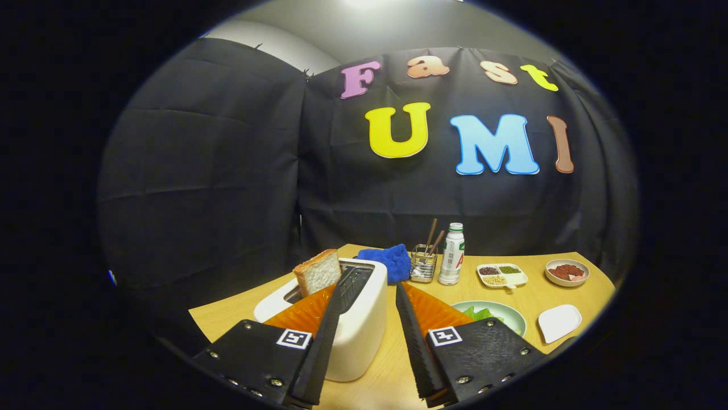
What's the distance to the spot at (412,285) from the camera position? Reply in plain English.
In this image, the depth of the spot at (412,285) is roughly 50.1 cm.
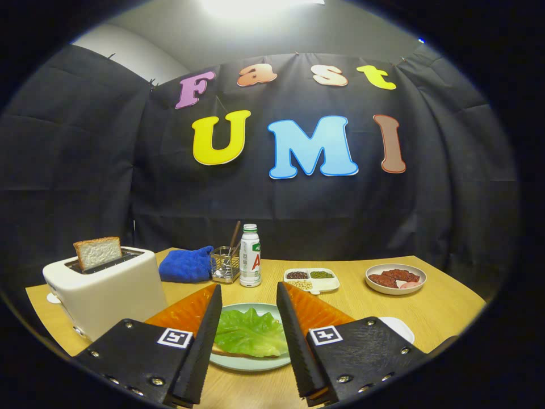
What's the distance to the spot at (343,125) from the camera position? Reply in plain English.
In this image, the depth of the spot at (343,125) is roughly 67.7 cm.
